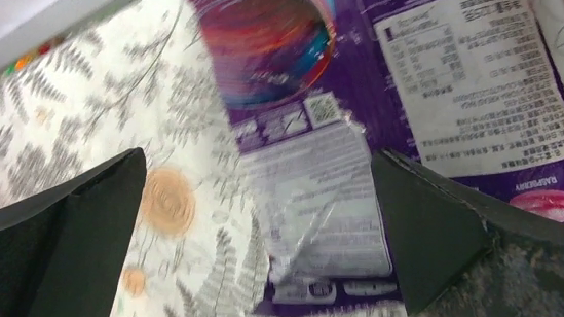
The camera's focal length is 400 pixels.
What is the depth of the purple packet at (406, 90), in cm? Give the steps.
Physical size ≈ 11.7 cm
Edge pixels: (237, 140), (545, 51)
Size in pixels = √((545 - 237)² + (140 - 51)²) = 321 px
Distance from the camera = focal length · physical size / size in pixels = 400 · 11.7 / 321 = 14.6 cm
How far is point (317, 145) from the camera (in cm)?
15.8
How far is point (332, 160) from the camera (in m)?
0.156
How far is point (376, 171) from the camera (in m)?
0.145
